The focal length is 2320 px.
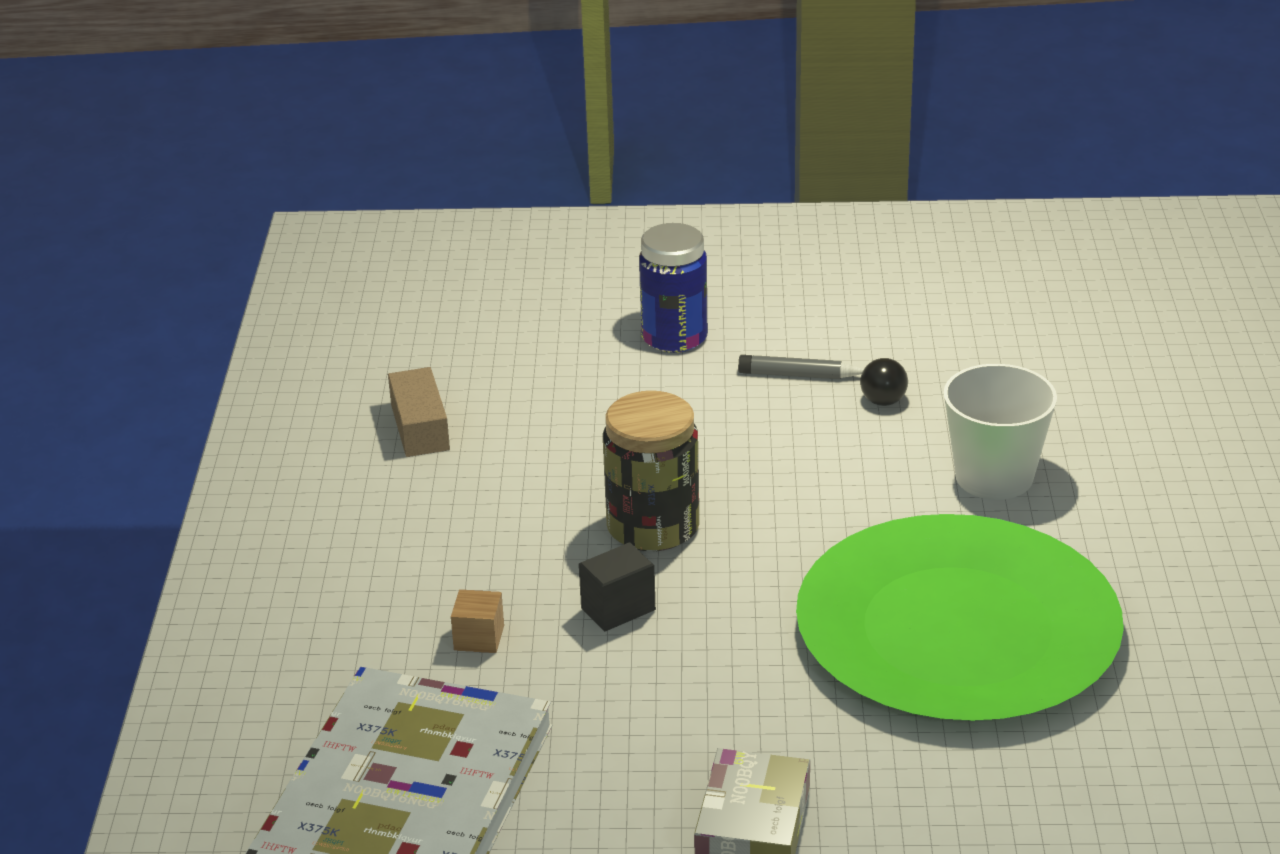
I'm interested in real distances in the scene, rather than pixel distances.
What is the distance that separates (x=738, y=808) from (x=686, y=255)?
62.3cm

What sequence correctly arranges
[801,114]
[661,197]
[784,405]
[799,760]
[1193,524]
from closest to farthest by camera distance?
[799,760], [1193,524], [784,405], [801,114], [661,197]

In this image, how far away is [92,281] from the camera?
3455mm

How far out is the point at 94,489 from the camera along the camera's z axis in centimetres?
301.9

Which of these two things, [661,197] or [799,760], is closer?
[799,760]

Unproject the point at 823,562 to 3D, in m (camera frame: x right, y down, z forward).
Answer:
(0.144, 0.106, 1.823)

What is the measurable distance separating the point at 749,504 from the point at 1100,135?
201.1 centimetres

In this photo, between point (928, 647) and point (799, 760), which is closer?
point (799, 760)

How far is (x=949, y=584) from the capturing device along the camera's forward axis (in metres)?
1.817

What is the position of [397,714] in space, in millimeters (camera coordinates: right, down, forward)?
(-176, 208, 1681)

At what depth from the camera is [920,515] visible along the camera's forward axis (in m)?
1.869

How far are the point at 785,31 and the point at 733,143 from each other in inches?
16.91

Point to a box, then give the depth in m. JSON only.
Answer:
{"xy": [753, 804], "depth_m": 1.588}

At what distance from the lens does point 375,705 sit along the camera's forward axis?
169.0cm

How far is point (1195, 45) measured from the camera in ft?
13.139

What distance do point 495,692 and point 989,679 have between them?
1.200ft

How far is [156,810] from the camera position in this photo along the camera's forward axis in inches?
64.56

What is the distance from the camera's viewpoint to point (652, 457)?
1.812 m

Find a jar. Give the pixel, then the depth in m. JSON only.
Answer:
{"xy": [673, 287], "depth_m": 2.064}
